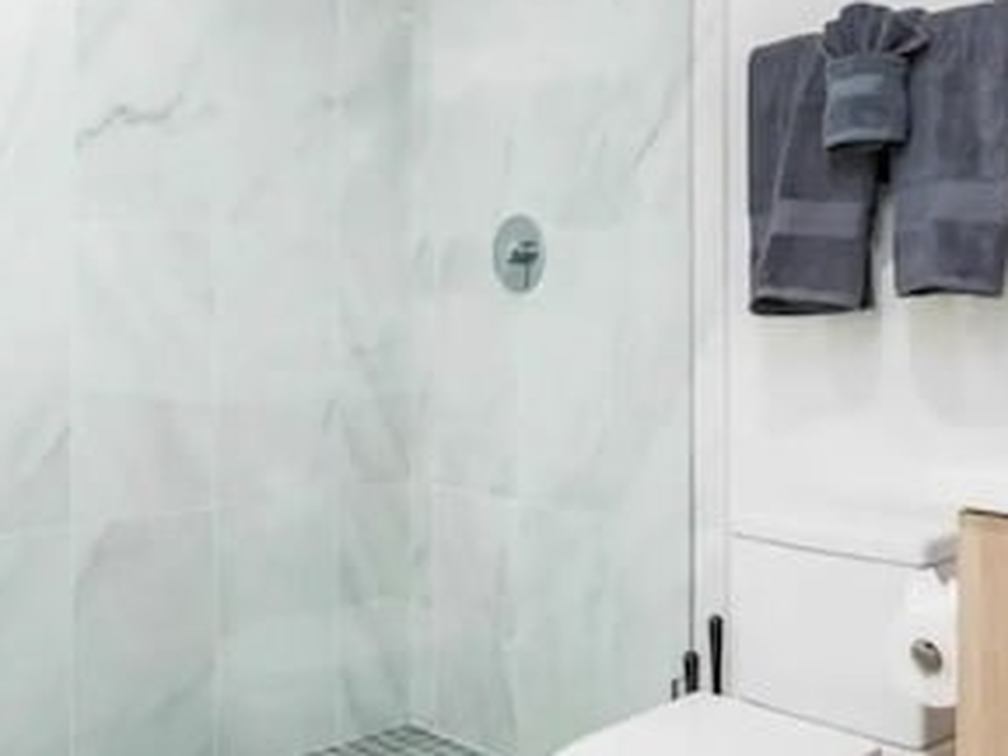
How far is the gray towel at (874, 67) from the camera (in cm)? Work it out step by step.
Edges: (873, 3), (873, 150)
Physical span ≈ 22.2 cm
Apparent span = 150 - 3 = 147 px
Focal length ≈ 1220 px
Distance = focal length * physical span / apparent span = 1220 * 22.2 / 147 = 184.2 cm
